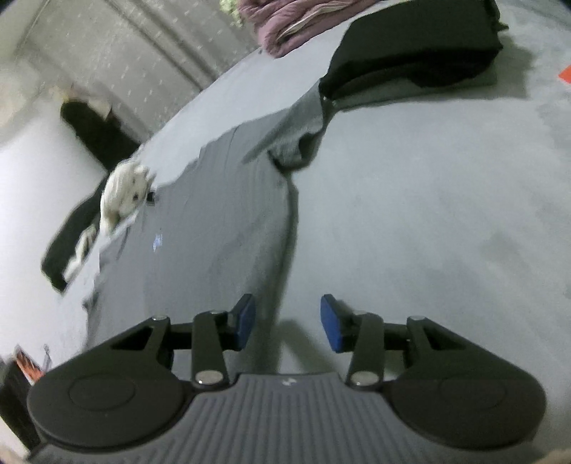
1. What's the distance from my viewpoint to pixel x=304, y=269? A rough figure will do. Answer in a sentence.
It's roughly 185 mm from the lens.
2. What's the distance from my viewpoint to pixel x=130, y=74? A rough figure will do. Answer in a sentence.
It's roughly 1770 mm from the lens.
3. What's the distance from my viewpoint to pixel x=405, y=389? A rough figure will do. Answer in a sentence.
It's roughly 49 mm from the lens.
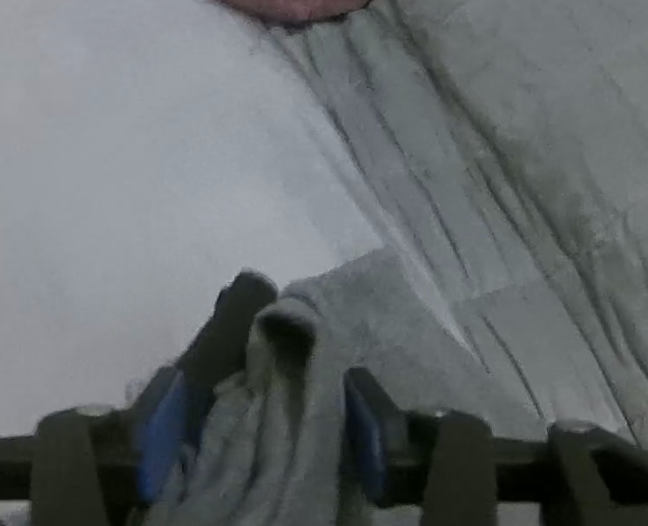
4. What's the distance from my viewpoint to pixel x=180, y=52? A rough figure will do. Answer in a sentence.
It's roughly 457 mm from the lens.
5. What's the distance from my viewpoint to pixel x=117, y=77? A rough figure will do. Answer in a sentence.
It's roughly 358 mm from the lens.
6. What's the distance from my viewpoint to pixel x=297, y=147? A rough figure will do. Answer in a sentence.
It's roughly 500 mm from the lens.
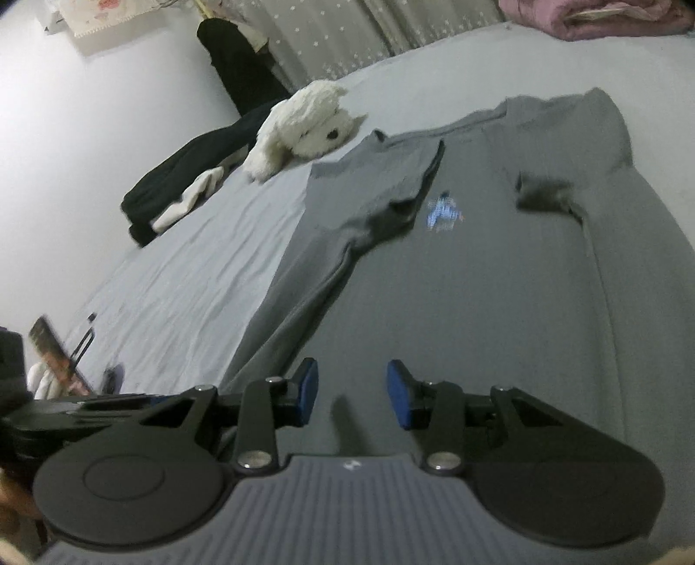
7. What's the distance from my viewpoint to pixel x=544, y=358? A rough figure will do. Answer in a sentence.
It's roughly 129 mm from the lens.
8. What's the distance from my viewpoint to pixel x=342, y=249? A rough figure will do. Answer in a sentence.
It's roughly 253 mm from the lens.
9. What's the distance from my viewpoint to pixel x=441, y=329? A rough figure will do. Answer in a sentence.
It's roughly 172 mm from the lens.
